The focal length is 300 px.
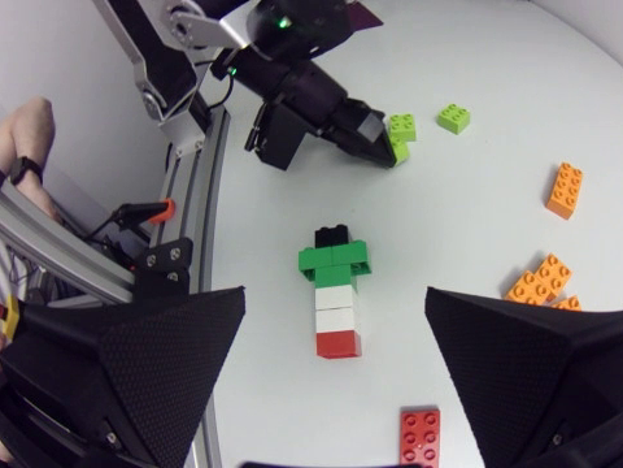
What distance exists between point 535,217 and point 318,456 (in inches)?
12.33

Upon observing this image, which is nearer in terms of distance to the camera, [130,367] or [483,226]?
[130,367]

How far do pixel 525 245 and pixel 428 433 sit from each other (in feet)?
0.644

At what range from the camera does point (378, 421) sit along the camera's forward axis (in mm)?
208

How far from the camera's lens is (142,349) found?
5.5 cm

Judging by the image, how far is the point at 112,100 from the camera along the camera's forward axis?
1019 millimetres

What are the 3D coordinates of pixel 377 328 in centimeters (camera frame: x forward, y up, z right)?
(24.9, -8.4, 5.7)

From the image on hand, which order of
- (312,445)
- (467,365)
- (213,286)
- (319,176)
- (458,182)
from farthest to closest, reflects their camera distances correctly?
1. (319,176)
2. (213,286)
3. (458,182)
4. (312,445)
5. (467,365)

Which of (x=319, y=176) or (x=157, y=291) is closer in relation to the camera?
(x=157, y=291)

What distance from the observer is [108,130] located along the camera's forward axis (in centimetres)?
104.3

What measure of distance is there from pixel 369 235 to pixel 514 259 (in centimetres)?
15.0

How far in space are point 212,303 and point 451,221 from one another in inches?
10.01

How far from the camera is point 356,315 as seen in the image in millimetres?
246

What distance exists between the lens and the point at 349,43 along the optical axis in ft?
1.700

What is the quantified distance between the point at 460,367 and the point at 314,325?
19.8cm

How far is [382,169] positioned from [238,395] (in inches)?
11.46

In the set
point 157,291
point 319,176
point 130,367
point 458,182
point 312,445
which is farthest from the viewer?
point 319,176

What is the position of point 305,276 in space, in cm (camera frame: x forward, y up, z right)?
(29.5, -4.2, -0.6)

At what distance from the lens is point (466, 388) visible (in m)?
0.074

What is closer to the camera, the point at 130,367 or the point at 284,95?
the point at 130,367

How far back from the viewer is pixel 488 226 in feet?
0.844

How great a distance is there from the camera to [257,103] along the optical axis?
19.06 inches

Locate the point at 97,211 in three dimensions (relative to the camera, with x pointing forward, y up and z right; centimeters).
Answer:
(112.6, 9.0, -101.3)
